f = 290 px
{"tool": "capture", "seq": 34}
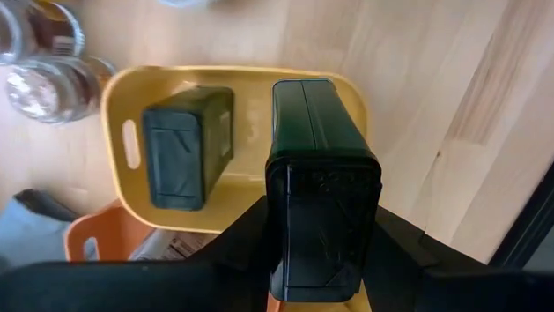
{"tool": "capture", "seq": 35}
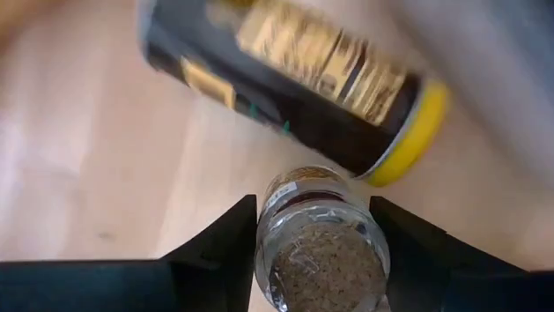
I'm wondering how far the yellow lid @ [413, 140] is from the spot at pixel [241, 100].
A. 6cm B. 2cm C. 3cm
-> A
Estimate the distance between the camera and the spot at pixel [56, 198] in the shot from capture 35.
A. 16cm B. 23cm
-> A
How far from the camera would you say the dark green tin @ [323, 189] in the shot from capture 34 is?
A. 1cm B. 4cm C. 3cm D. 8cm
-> D
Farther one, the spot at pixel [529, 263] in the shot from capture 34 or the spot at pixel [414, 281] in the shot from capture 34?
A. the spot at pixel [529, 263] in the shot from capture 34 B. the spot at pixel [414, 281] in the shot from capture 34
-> A
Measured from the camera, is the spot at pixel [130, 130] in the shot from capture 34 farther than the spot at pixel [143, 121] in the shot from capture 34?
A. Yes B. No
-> A
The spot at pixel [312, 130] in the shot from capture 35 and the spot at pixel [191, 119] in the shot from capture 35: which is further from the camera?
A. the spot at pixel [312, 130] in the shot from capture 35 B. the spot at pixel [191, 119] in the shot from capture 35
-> B
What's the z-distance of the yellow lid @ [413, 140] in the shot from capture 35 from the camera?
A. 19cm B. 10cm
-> B
